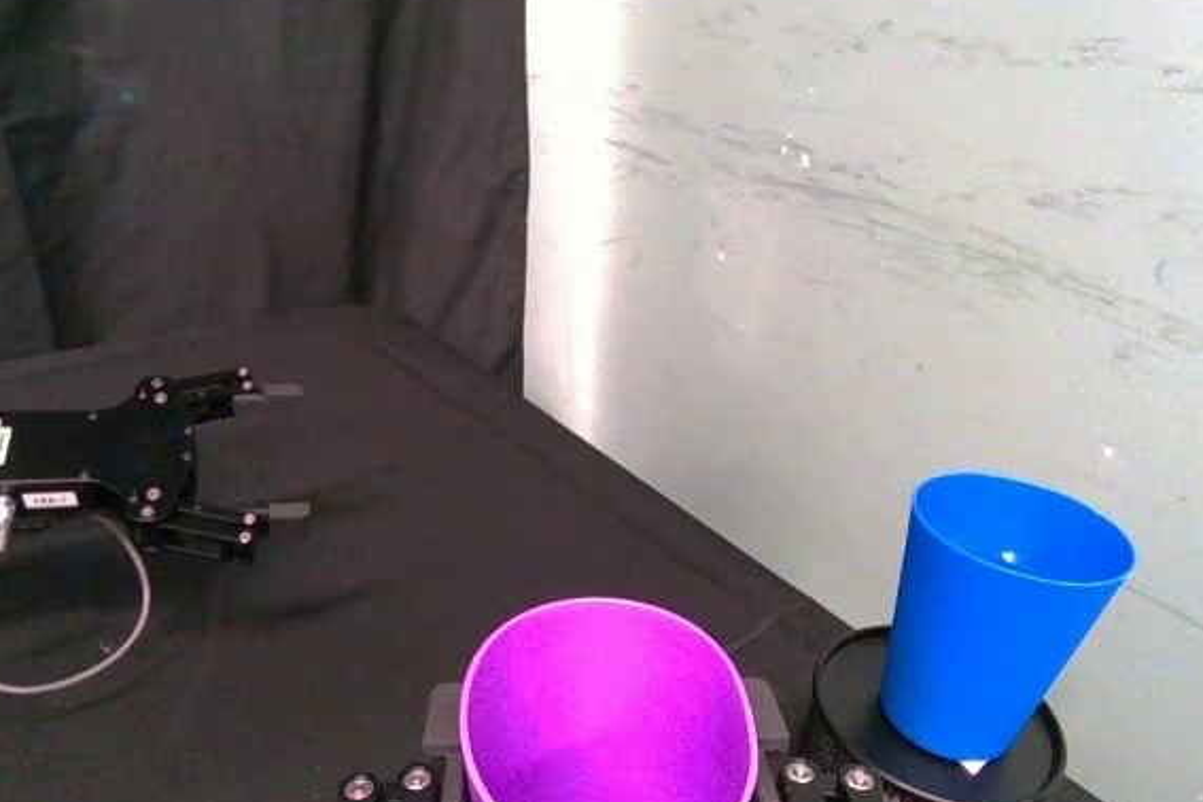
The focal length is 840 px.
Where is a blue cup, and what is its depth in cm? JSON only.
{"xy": [987, 635], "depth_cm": 24.6}
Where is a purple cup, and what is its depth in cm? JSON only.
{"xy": [609, 741], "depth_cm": 17.1}
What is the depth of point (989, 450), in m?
0.670
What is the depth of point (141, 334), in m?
0.803
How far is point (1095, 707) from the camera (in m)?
0.646
